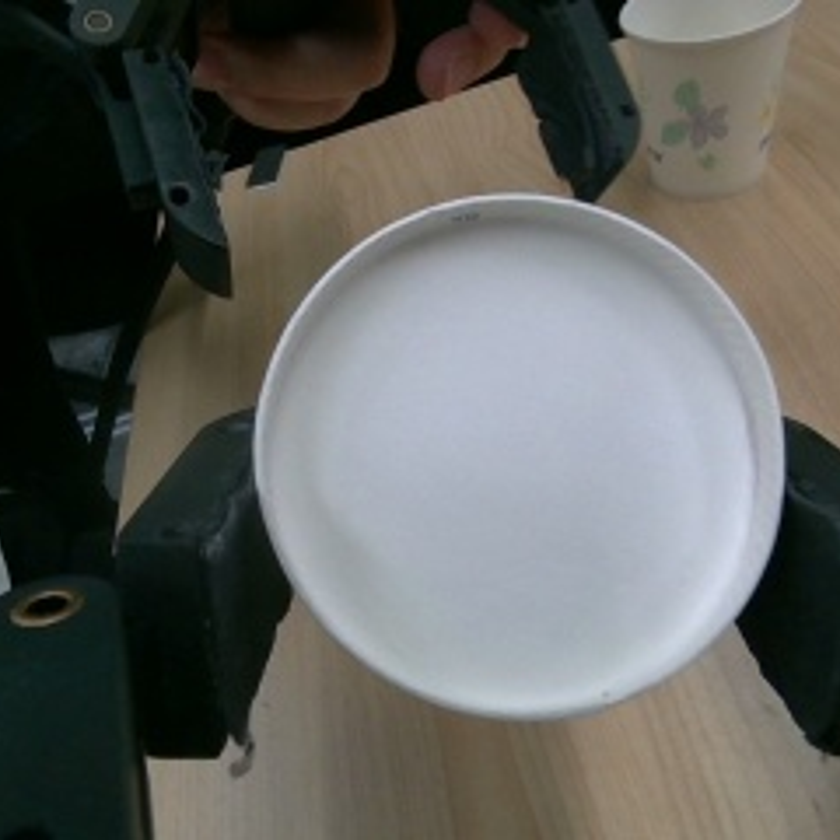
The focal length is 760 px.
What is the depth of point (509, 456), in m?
0.076
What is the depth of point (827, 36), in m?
0.431
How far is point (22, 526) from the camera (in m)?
0.345
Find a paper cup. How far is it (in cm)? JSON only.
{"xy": [516, 446], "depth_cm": 7.6}
